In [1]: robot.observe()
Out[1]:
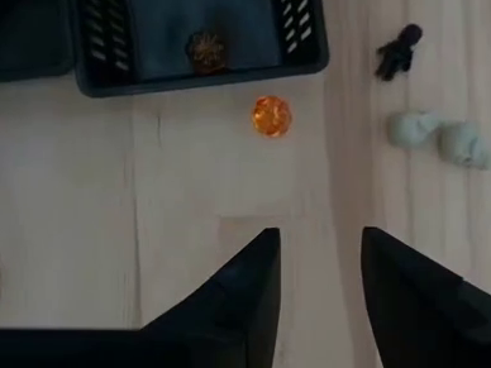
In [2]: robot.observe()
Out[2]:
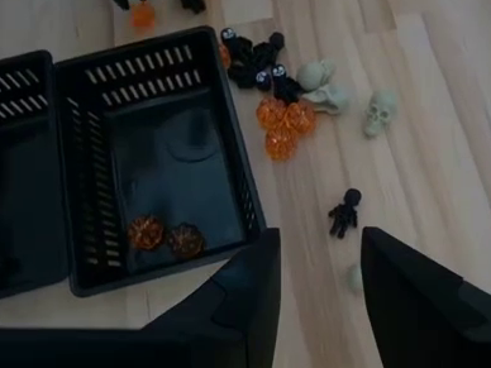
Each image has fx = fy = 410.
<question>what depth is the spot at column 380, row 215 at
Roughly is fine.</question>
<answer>Seen from the camera, the spot at column 380, row 215 lies at a depth of 28 centimetres.</answer>
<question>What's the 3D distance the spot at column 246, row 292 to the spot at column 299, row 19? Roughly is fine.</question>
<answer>A string stretched from the spot at column 246, row 292 to the spot at column 299, row 19 would measure 31 centimetres.</answer>
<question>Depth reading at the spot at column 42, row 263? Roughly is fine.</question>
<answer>The camera sees the spot at column 42, row 263 at a depth of 30 centimetres.</answer>
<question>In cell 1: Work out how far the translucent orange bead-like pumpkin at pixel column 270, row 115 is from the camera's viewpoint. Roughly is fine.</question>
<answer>Seen from the camera, the translucent orange bead-like pumpkin at pixel column 270, row 115 lies at a depth of 23 centimetres.</answer>
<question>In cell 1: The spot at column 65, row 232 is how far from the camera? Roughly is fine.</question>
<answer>In camera coordinates, the spot at column 65, row 232 has a depth of 24 centimetres.</answer>
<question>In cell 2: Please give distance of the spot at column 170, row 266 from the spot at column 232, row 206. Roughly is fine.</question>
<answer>Straight-line distance, the spot at column 170, row 266 to the spot at column 232, row 206: 7 centimetres.</answer>
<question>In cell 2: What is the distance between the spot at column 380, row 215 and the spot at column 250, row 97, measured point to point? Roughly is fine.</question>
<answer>The direct distance between the spot at column 380, row 215 and the spot at column 250, row 97 works out to 13 centimetres.</answer>
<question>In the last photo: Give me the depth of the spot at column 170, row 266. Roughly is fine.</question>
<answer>Relative to the camera, the spot at column 170, row 266 sits at a depth of 24 centimetres.</answer>
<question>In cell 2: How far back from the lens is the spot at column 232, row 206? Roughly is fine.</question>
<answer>Relative to the camera, the spot at column 232, row 206 sits at a depth of 29 centimetres.</answer>
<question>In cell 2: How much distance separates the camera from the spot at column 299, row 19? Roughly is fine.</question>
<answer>The scene depth at the spot at column 299, row 19 is 34 centimetres.</answer>
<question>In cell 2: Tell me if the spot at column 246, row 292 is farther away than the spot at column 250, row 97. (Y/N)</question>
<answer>N</answer>
